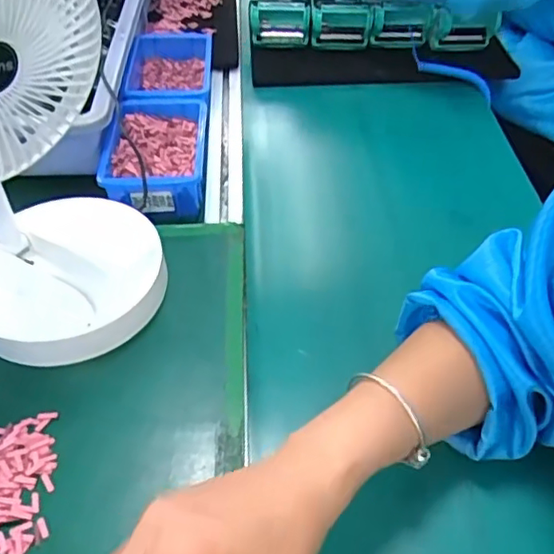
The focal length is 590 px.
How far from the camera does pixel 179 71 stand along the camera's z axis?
0.729 meters

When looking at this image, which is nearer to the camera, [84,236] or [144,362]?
[144,362]

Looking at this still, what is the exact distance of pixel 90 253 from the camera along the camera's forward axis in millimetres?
489

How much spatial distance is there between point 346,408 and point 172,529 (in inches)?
4.99

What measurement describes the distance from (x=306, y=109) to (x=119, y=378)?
47.5 cm

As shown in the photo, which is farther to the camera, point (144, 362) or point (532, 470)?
point (144, 362)

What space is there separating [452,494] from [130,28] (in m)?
0.573

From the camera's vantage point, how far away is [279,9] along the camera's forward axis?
74.1 cm

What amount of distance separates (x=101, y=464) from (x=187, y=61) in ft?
1.688

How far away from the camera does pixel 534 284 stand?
350 mm

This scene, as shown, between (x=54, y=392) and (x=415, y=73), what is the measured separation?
58.8cm

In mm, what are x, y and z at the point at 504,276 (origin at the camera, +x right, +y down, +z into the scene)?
(151, 0, 391)

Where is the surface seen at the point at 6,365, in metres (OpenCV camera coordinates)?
(-0.201, 0.066, 0.441)

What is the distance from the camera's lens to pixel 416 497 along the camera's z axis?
39.9 cm

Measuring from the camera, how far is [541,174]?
92.8cm

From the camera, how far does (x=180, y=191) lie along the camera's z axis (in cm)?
55.8

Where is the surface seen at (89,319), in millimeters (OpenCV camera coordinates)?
(-148, 34, 467)

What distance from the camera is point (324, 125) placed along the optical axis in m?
0.788

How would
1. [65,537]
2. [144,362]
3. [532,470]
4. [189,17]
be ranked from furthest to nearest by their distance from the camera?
1. [189,17]
2. [144,362]
3. [532,470]
4. [65,537]

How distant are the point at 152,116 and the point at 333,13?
0.958 ft

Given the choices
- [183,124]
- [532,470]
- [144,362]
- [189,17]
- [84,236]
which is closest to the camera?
[532,470]

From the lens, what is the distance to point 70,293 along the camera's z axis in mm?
469
